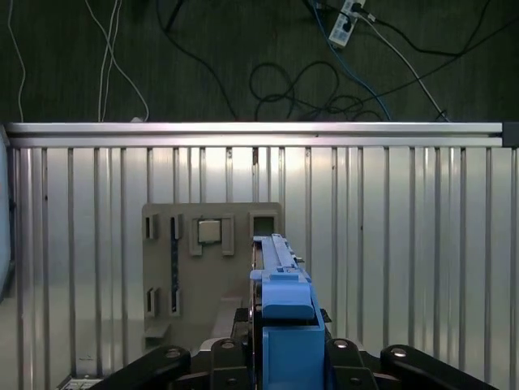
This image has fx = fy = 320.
I need to know which of the small square chip and the power strip is farther from the camera. Format: JSON

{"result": "power strip"}

Is the small square chip small enough across to fit a 1 cm opening? Format: JSON

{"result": false}

Measure how far the power strip at pixel column 343, row 19 and the small square chip at pixel column 209, row 231 are from each other. Report lengths in centimeters. Roughly is fine. Format: JSON

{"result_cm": 122}

